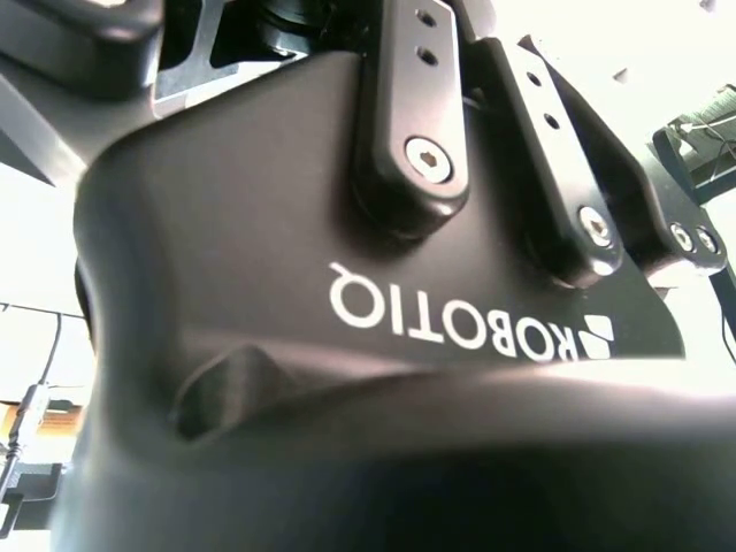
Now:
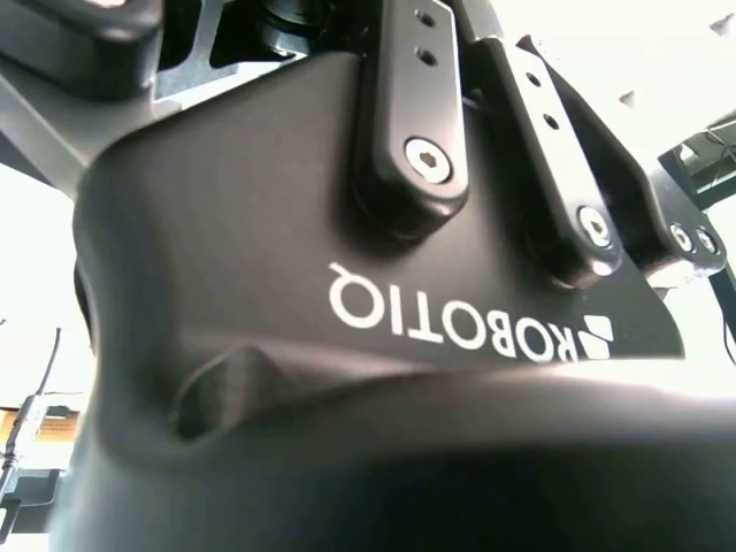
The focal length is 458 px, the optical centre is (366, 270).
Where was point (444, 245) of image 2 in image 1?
moved
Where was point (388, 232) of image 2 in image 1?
moved
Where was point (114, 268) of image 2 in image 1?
on the gripper
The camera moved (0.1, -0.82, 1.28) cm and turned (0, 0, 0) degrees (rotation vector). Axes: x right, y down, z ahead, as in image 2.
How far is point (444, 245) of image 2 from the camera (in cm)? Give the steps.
In image 1: it moved, so can't triangulate
Estimated depth ≈ 8.2 cm
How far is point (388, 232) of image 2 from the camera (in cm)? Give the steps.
In image 1: it moved, so can't triangulate
Estimated depth ≈ 7.7 cm
